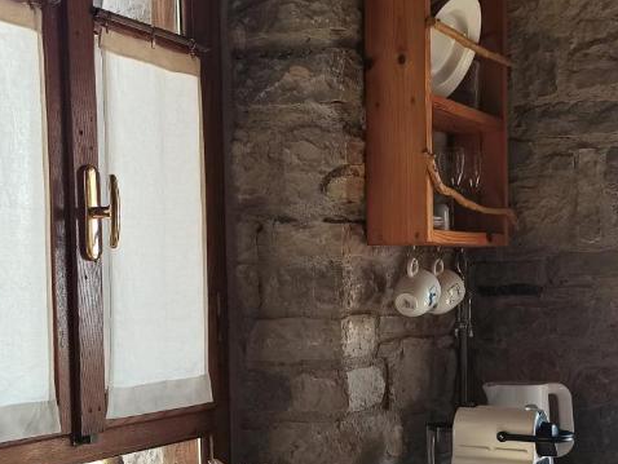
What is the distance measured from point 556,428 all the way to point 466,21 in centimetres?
97

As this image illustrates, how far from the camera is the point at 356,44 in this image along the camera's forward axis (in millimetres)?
2241

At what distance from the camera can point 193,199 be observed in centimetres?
212

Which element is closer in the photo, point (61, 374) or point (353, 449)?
point (61, 374)

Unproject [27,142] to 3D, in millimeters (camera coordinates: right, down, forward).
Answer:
(-464, -145, 1728)

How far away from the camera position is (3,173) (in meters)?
1.68

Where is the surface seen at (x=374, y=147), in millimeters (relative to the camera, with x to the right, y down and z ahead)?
(141, -179, 2239)

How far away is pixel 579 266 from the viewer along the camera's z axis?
8.32 feet

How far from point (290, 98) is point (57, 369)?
2.57ft

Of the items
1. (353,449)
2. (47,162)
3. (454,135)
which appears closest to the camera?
(47,162)

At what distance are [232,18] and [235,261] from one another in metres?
0.52

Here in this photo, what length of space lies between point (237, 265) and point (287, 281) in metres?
0.13

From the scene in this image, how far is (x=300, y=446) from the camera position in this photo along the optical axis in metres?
2.18

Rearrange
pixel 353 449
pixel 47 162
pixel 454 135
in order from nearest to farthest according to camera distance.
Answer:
pixel 47 162
pixel 353 449
pixel 454 135

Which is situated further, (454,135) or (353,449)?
(454,135)

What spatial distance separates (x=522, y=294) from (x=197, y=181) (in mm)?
951

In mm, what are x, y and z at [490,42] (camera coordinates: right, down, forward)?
(455, -472, 2613)

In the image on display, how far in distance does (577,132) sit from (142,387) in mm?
1262

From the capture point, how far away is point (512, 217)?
255cm

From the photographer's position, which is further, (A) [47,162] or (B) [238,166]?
(B) [238,166]

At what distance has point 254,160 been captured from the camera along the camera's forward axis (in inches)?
88.1

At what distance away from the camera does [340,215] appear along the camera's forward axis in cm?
217

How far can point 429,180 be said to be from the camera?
219 cm
